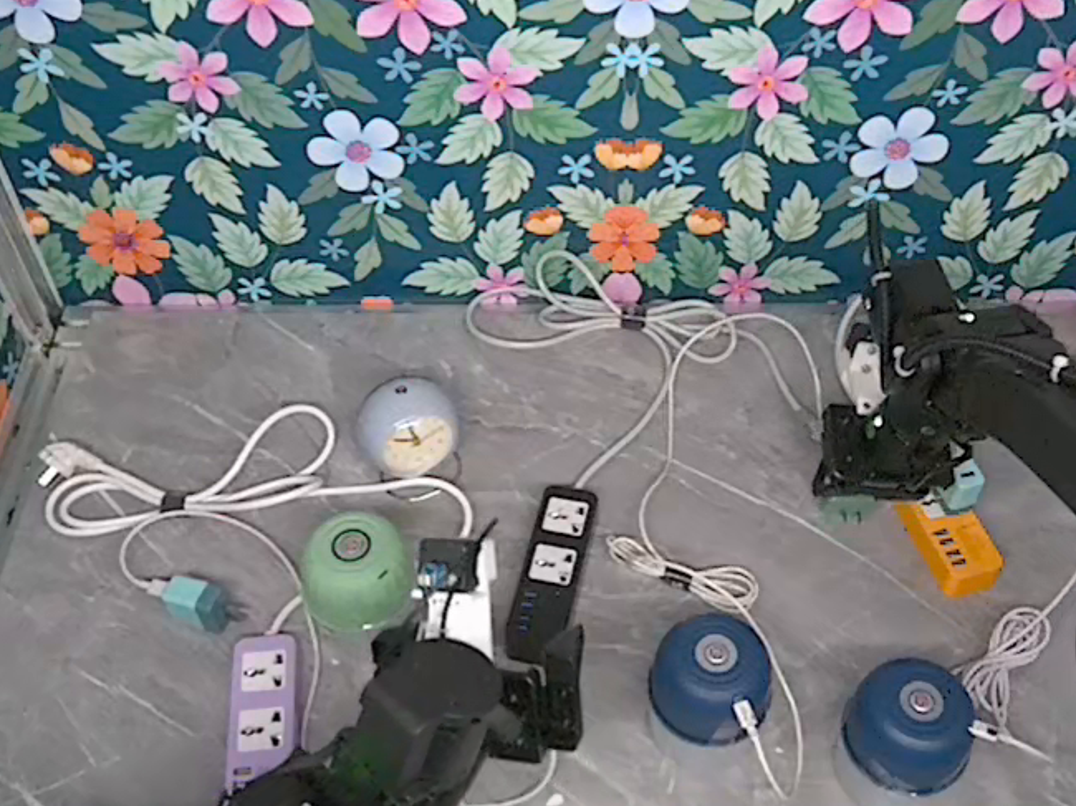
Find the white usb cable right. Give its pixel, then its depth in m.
(729, 581), 1.009 m
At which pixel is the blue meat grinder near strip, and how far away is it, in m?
(702, 669), 0.857 m
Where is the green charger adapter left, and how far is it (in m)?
(199, 604), 0.972 m
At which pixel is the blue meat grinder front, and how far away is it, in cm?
(906, 720), 83.2 cm
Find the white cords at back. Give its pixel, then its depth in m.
(562, 305), 1.224 m
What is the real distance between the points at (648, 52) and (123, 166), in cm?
49.6
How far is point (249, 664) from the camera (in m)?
0.949
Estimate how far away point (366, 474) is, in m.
1.088
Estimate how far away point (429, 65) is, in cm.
105.0
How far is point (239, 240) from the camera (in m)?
1.196
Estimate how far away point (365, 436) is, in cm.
104.9
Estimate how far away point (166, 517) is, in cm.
105.6
